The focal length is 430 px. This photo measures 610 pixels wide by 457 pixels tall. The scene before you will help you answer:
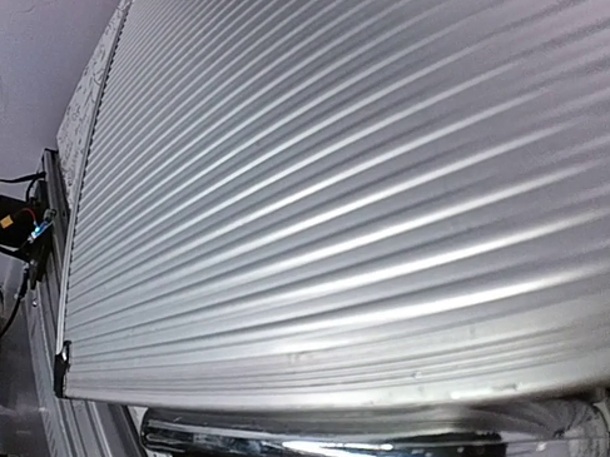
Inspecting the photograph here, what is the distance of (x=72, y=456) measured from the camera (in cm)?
25.8

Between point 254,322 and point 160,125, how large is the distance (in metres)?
0.070

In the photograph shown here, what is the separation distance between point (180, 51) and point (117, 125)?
3.8 centimetres

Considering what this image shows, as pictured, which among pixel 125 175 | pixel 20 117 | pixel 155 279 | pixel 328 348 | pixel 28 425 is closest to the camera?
pixel 328 348

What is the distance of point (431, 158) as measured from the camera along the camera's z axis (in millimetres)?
57

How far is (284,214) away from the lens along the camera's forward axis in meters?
0.073

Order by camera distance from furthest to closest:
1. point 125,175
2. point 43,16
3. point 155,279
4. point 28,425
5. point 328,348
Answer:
1. point 43,16
2. point 28,425
3. point 125,175
4. point 155,279
5. point 328,348

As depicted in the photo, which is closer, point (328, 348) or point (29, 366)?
point (328, 348)

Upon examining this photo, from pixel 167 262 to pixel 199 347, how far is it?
24 mm

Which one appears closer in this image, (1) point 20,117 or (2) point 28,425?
(2) point 28,425

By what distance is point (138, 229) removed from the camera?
10.5 cm

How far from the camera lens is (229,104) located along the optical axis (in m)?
0.093

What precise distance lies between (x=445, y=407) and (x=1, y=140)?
2.541 feet

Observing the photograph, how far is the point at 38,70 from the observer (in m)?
0.574

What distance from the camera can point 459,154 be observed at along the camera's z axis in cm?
5.4

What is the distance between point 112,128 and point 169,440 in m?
0.110

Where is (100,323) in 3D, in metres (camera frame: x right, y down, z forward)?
(-0.056, 0.026, 0.107)

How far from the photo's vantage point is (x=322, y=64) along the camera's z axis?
3.03 inches

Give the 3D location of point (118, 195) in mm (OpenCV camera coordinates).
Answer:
(-56, -10, 120)

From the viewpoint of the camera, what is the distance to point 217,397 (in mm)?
70

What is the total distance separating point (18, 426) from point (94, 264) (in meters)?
0.495

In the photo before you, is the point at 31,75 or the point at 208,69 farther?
the point at 31,75

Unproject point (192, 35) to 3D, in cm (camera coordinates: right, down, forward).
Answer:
(-3.4, -5.9, 11.8)
